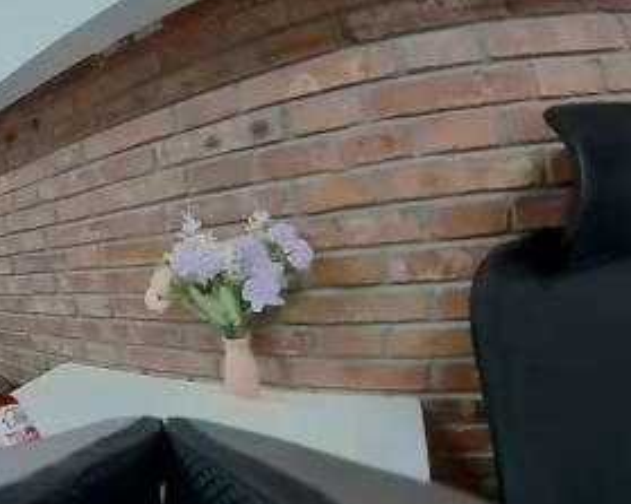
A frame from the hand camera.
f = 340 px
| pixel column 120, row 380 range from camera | 62 cm |
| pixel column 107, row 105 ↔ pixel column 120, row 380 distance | 60 cm |
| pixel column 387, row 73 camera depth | 49 cm |
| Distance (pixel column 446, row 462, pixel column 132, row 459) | 66 cm |
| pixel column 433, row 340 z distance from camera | 55 cm |
